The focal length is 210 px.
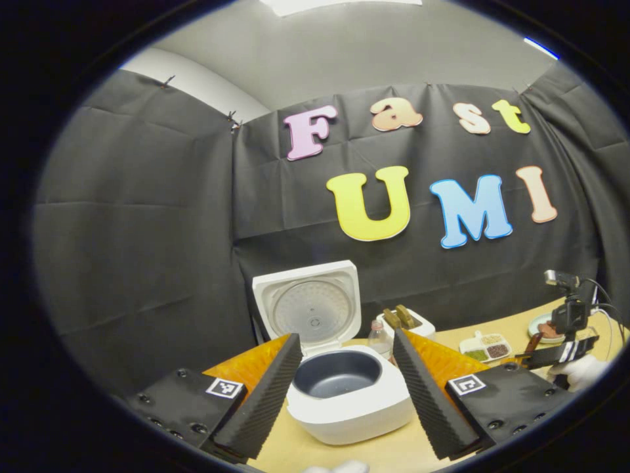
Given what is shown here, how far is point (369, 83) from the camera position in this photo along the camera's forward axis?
5.734 ft

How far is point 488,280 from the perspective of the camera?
65.4 cm

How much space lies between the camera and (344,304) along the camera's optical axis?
20.09 inches

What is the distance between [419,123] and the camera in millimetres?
786

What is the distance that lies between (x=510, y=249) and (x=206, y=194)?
4.720 feet

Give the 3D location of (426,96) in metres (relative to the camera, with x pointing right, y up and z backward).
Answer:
(0.561, 0.870, -0.765)

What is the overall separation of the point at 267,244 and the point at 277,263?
0.11 m

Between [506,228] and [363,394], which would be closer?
[363,394]

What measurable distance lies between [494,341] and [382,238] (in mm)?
647

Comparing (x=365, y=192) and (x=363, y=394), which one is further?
(x=365, y=192)

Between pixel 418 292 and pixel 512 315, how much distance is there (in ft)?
1.58

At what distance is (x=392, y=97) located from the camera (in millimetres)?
827

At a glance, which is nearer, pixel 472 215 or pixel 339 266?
pixel 339 266

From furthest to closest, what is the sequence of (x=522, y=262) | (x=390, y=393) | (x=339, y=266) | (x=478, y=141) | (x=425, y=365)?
(x=478, y=141)
(x=522, y=262)
(x=339, y=266)
(x=390, y=393)
(x=425, y=365)

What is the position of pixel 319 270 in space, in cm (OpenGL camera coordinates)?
(0.9, -8.8, -47.5)

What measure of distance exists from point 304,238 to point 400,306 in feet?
1.70

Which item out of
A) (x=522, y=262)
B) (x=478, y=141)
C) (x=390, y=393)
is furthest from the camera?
(x=478, y=141)

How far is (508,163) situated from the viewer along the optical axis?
24.39 inches

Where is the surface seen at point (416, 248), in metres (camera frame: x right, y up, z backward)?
(0.414, -0.056, -0.785)

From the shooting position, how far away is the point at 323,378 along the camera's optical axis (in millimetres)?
474

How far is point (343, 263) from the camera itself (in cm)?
50.3

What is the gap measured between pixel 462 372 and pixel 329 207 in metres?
0.86

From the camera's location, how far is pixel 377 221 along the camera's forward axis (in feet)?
2.73
